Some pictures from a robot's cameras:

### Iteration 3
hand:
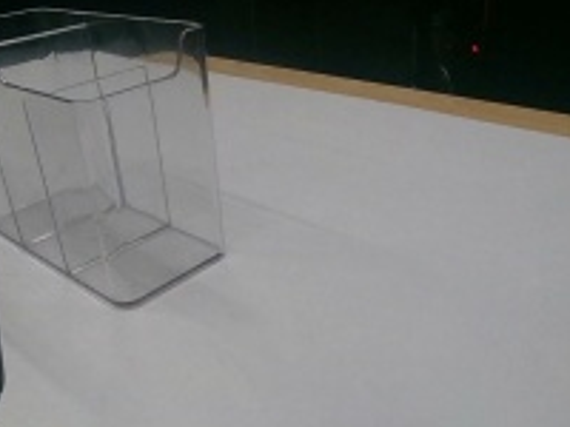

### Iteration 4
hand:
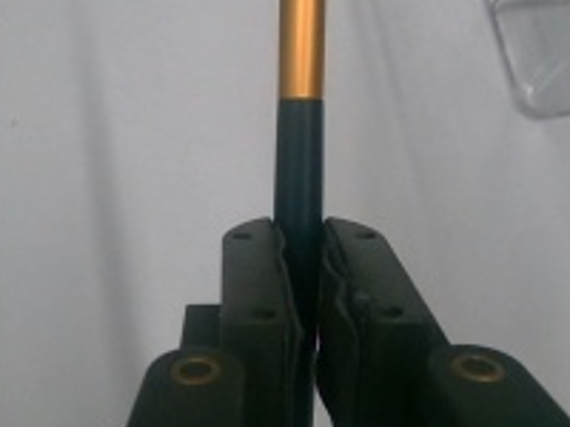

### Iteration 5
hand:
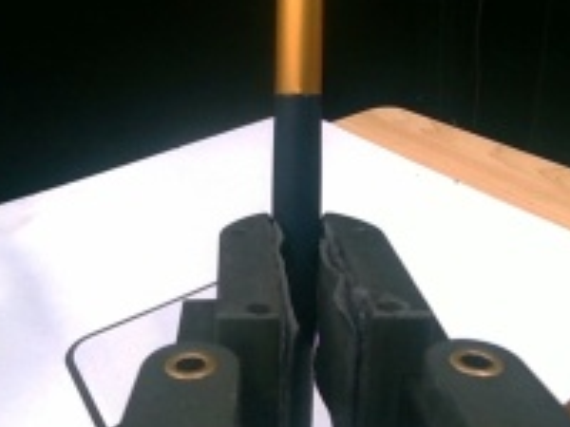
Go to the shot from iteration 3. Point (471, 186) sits 33.6 cm from the camera.
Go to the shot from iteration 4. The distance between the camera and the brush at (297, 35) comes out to 8.7 cm.
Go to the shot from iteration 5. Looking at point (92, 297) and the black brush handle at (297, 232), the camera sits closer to the black brush handle at (297, 232).
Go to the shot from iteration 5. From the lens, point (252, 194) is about 44.8 cm away.
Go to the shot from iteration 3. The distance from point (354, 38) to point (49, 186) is 162.3 cm.
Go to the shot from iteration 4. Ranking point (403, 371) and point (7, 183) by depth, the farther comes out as point (7, 183).
